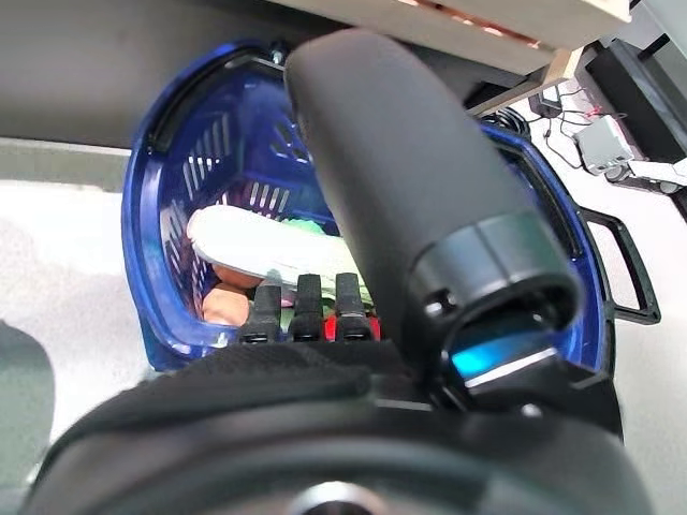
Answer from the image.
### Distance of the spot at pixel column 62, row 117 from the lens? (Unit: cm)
46.6

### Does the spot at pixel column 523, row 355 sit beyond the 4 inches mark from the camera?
No

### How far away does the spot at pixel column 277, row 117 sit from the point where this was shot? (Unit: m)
0.369

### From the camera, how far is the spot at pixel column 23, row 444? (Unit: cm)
37.2

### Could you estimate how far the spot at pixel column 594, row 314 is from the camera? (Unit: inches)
13.0

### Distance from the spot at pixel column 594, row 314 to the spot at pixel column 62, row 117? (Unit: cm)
71.8

